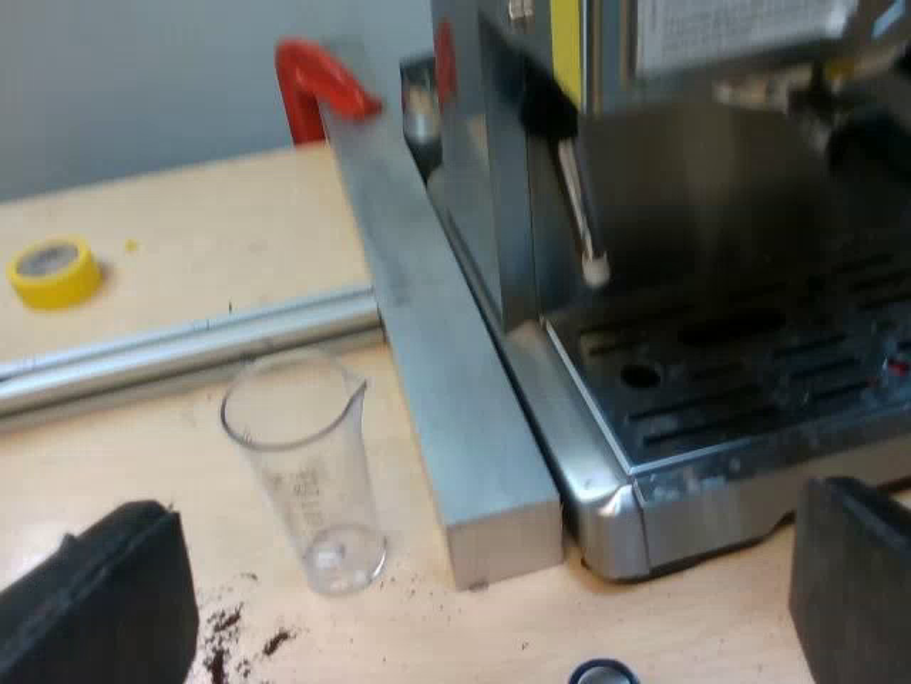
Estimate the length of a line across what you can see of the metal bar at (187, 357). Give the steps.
Physical size ≈ 2.4 cm
Edge pixels: (182, 333), (191, 372)
Apparent size = √((191 − 182)² + (372 − 333)²) = 40 px
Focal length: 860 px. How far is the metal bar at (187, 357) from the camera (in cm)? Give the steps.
Distance from the camera = focal length × physical size / apparent size = 860 × 2.4 / 40 = 51.6 cm
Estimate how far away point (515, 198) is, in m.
0.398
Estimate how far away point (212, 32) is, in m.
0.716
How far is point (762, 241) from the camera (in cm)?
44.9
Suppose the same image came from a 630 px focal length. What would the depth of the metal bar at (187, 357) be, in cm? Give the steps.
Distance from the camera = focal length × physical size / apparent size = 630 × 2.4 / 40 = 37.8 cm
